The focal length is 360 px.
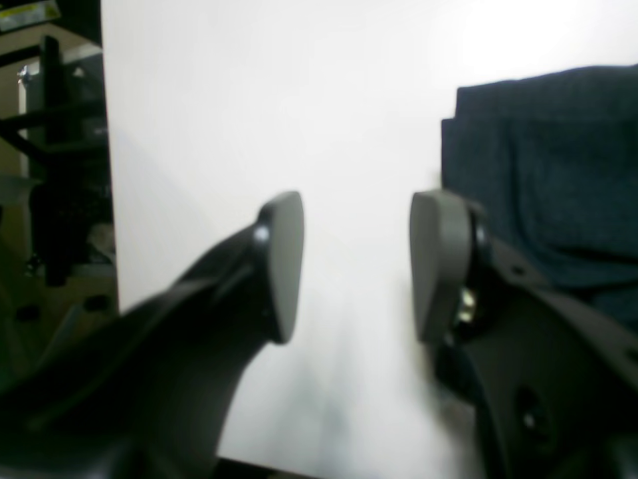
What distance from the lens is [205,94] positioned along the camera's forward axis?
211mm

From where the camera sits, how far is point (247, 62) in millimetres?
198

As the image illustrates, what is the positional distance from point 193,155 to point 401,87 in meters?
0.123

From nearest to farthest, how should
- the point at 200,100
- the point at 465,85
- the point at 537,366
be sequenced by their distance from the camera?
the point at 537,366
the point at 465,85
the point at 200,100

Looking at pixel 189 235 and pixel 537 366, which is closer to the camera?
pixel 537 366

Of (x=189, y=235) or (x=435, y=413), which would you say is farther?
(x=189, y=235)

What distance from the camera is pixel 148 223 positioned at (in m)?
0.232

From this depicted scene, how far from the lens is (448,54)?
6.04 inches

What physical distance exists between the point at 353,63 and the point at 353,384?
6.14 inches

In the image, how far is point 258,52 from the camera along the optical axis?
0.639 feet

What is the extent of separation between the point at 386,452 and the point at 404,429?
16 mm

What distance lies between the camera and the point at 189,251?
0.722 feet

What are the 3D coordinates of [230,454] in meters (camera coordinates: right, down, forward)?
(-0.050, 0.124, 0.214)

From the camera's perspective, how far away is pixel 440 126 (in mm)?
156

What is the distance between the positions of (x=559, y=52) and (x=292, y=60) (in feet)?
0.401

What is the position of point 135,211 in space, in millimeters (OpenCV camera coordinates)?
(-111, -17, 236)

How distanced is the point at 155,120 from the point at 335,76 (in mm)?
117

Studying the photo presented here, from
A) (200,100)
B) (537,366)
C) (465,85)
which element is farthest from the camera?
(200,100)

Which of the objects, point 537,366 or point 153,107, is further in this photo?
point 153,107

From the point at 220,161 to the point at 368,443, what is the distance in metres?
0.167

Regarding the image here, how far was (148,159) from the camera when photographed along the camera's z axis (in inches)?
9.07

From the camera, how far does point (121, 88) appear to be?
0.239 meters

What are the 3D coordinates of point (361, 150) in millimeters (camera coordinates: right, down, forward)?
(21, -43, 172)
